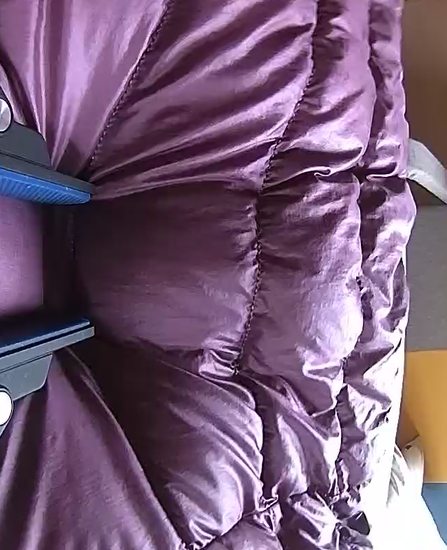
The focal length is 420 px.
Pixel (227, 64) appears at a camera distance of 12.1 centimeters.
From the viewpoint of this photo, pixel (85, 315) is 12.7 centimeters away.
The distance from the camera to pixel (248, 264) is 13.6 centimeters.
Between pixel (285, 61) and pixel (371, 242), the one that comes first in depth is pixel (285, 61).
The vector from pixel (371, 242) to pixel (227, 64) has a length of 9.3 centimeters.
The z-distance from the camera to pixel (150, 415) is 12.6 centimeters.
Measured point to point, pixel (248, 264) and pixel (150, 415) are 5.7 centimeters apart.
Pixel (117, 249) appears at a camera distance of 12.6 centimeters.
